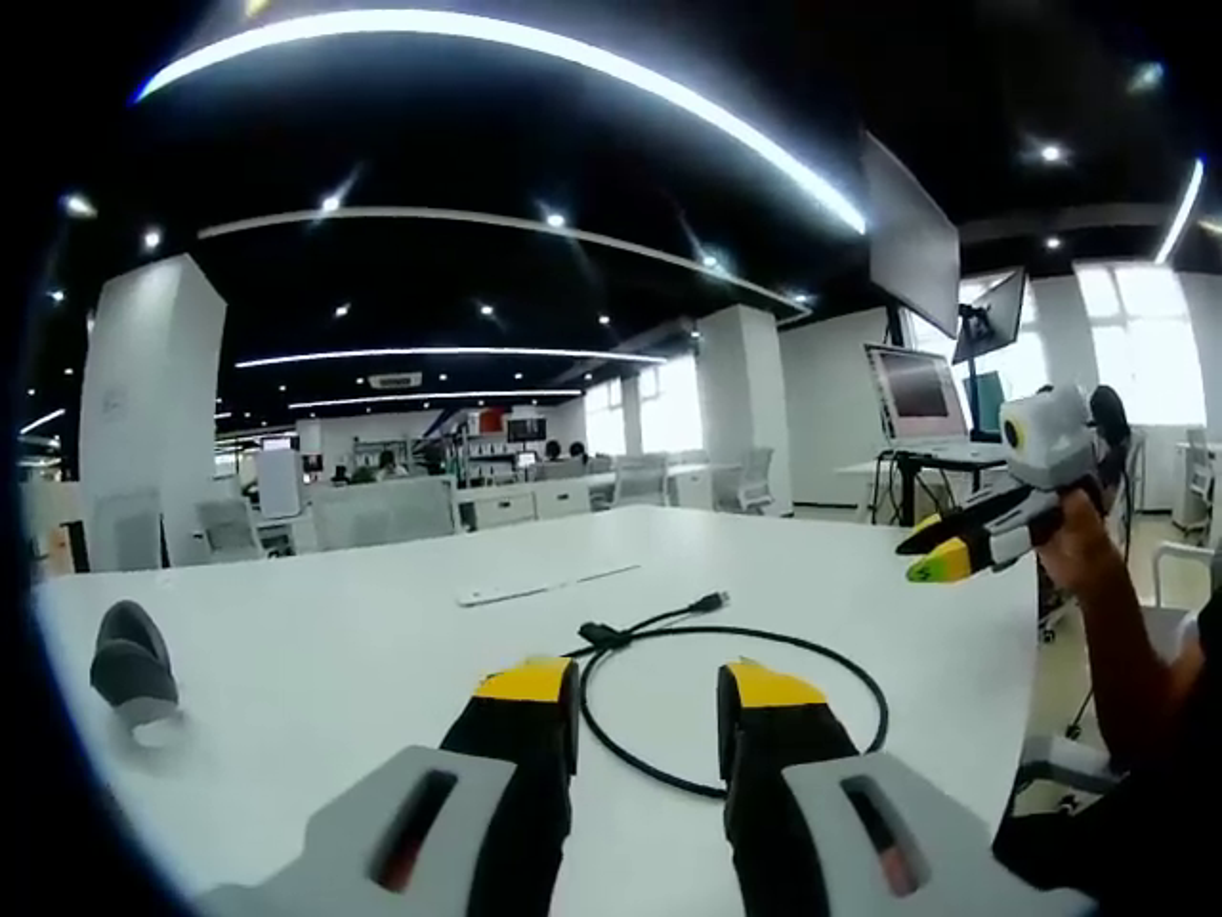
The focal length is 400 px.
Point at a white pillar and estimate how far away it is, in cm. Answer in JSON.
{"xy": [739, 344], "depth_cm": 476.5}
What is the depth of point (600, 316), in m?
5.323
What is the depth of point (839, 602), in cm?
42.2
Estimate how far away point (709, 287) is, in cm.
464.3
